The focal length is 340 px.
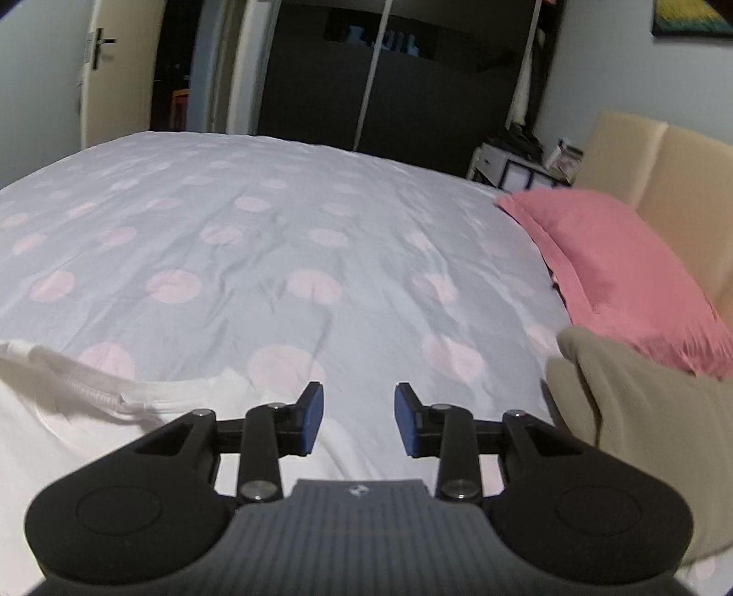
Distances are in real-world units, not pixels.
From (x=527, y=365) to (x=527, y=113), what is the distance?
6.863ft

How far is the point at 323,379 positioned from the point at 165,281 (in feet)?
0.750

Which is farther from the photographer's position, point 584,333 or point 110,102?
point 110,102

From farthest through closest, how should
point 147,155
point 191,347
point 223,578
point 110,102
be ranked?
point 110,102, point 147,155, point 191,347, point 223,578

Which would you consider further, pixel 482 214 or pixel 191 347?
pixel 482 214

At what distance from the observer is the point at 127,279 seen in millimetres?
343

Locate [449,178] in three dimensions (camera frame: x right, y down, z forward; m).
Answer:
(0.311, -0.475, 1.154)

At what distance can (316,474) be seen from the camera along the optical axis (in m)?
0.226

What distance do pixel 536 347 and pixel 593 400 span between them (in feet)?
0.501

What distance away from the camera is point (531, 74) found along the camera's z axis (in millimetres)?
1605

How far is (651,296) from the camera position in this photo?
461mm

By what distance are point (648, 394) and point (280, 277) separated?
446mm

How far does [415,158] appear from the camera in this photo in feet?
6.468

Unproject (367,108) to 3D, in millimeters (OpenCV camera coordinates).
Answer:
(27, -1225, 1838)

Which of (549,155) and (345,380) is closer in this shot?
(345,380)

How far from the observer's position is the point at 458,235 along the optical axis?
0.690 metres

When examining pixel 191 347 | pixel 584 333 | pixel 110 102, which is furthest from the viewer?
pixel 110 102

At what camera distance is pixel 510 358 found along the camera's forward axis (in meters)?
0.386

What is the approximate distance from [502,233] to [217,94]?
10.736 feet

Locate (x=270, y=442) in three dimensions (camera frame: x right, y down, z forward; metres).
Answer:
(-0.022, 0.031, 0.075)

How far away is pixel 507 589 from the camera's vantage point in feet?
0.105

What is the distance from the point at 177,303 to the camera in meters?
0.334

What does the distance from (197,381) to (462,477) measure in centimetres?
24.6
